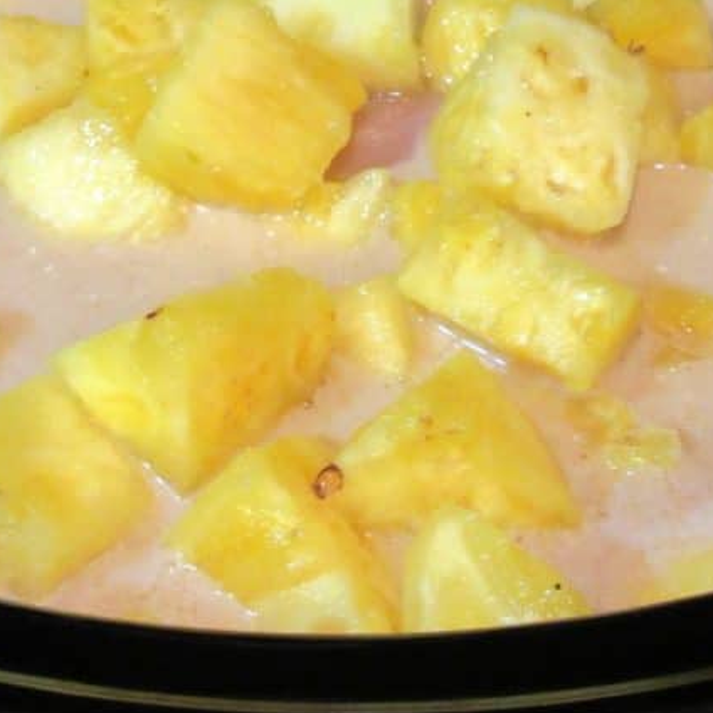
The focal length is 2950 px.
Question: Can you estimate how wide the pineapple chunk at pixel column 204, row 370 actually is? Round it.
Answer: 3 cm

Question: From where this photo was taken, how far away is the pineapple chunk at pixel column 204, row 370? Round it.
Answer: 47 cm

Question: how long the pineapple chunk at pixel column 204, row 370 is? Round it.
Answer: 4 cm

